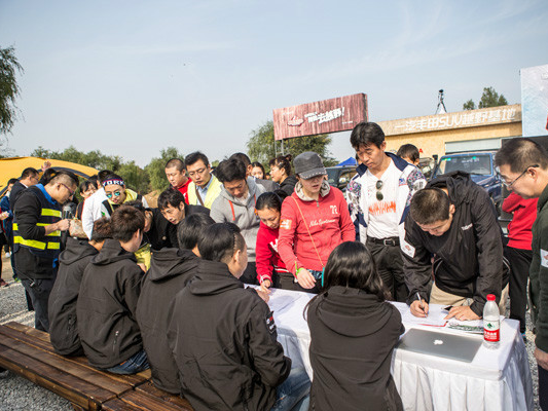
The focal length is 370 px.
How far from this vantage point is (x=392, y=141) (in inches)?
862

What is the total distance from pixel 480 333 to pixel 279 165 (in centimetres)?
371

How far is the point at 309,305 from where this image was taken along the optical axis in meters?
1.86

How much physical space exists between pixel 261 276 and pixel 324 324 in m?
1.51

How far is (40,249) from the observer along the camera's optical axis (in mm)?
3961

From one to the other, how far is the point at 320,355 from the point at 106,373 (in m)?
1.69

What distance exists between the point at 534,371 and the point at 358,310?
7.60ft

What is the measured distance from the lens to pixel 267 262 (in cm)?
320

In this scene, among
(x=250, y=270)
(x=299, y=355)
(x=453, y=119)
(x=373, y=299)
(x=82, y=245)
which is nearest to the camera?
(x=373, y=299)

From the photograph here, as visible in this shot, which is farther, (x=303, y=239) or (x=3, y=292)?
(x=3, y=292)

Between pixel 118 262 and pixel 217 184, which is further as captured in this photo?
pixel 217 184

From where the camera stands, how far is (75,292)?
2.69 metres

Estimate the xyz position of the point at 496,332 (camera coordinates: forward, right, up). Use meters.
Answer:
(1.72, 1.06, -0.61)

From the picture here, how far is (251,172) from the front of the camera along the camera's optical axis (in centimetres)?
595

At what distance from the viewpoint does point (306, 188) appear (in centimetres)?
287

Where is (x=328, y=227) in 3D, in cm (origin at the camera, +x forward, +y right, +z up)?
(291, 43, -18)

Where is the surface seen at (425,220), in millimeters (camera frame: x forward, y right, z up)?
(2074, 865, -85)

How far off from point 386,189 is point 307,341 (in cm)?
141

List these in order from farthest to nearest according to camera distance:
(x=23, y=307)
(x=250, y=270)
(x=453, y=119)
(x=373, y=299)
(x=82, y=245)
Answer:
(x=453, y=119), (x=23, y=307), (x=250, y=270), (x=82, y=245), (x=373, y=299)

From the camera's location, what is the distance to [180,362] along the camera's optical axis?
1.84 m

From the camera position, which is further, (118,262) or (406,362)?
(118,262)

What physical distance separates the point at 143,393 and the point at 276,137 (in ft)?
68.9

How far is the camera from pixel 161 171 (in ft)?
107
